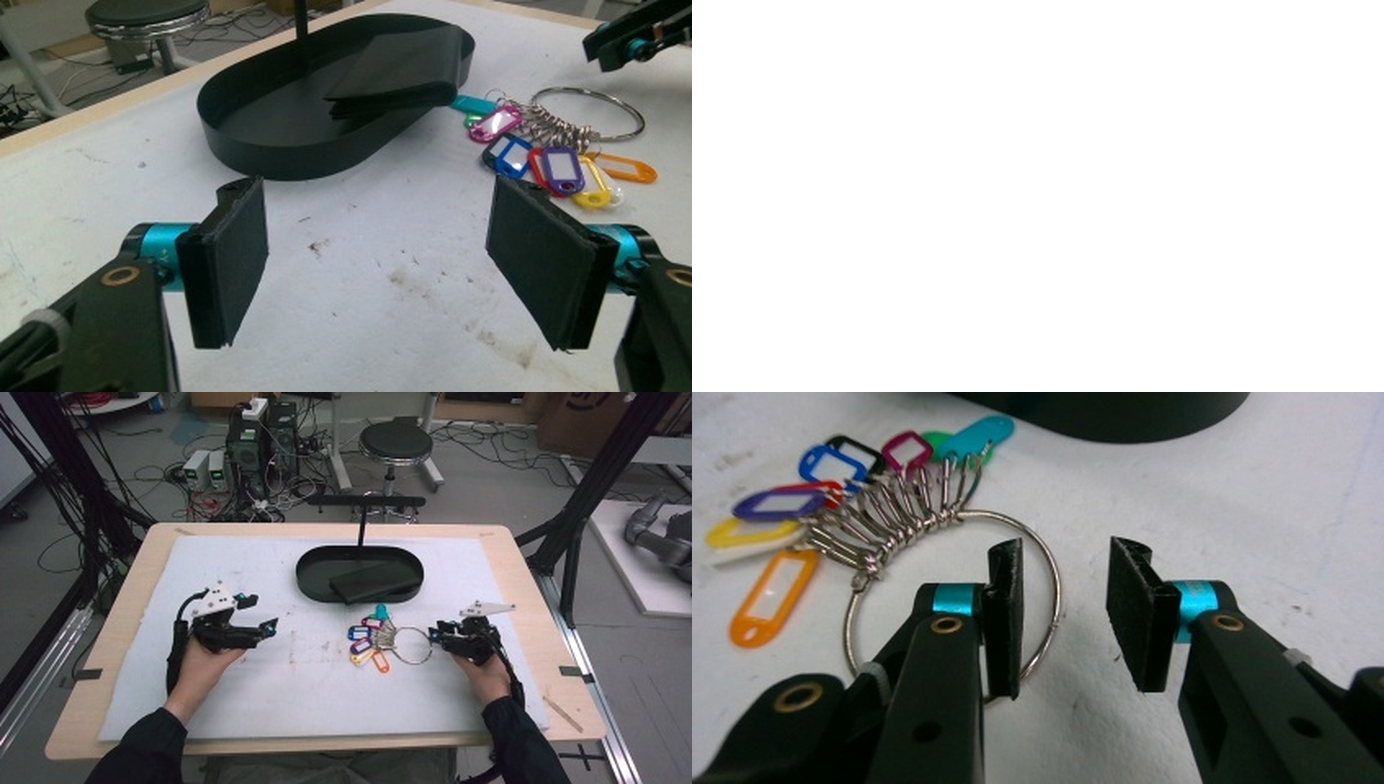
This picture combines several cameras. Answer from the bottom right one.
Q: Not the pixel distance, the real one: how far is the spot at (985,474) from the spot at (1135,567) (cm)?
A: I get 11.5 cm.
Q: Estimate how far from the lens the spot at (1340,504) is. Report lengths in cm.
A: 14.9 cm, roughly.
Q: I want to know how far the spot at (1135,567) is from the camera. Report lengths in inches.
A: Approximately 3.5 in.
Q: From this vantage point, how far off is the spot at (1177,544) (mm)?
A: Somewhere near 145 mm.
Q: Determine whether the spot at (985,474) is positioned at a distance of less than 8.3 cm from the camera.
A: no
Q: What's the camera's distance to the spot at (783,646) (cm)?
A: Roughly 13.6 cm.
